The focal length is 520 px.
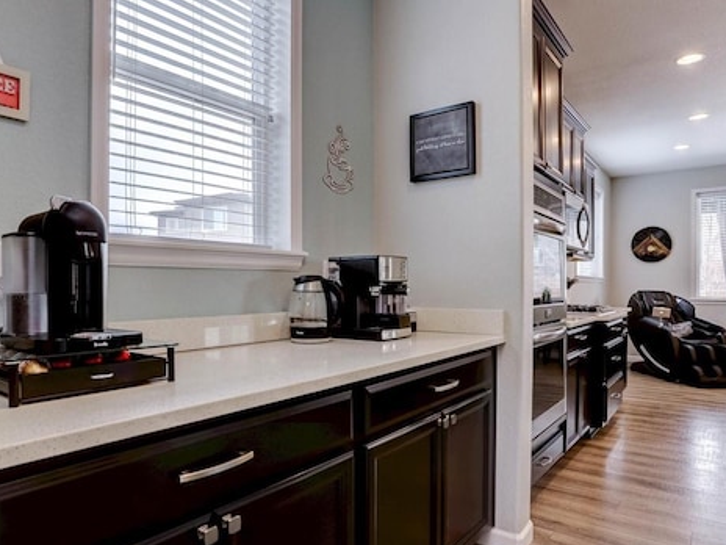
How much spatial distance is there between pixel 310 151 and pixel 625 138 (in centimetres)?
453

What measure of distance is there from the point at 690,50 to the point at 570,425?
2.54 meters

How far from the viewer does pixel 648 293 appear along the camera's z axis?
629 centimetres

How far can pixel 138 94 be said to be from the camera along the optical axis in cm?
164

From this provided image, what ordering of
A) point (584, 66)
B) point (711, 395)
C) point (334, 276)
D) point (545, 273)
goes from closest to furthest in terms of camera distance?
point (334, 276), point (545, 273), point (584, 66), point (711, 395)

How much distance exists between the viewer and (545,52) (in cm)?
265

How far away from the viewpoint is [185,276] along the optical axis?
1.70m

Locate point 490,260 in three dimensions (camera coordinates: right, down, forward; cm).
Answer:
(53, -5, 219)

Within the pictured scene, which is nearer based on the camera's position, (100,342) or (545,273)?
(100,342)

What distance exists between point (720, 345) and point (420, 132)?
191 inches

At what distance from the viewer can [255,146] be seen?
2.05 metres

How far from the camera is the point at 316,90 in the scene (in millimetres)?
2248

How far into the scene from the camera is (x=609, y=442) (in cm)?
361

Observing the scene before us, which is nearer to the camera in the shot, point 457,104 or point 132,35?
point 132,35

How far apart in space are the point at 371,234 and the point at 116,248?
1.30 meters

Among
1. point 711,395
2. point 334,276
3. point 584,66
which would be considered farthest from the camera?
point 711,395

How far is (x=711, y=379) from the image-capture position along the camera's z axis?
5403 millimetres

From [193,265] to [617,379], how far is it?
3.44 metres

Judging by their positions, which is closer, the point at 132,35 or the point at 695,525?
the point at 132,35

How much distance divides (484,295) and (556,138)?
1.18 meters

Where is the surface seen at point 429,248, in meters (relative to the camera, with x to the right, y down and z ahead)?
(0.30, -0.11, 2.37)

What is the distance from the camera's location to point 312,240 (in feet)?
7.30

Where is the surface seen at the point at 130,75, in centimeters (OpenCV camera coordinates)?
(-72, -61, 162)
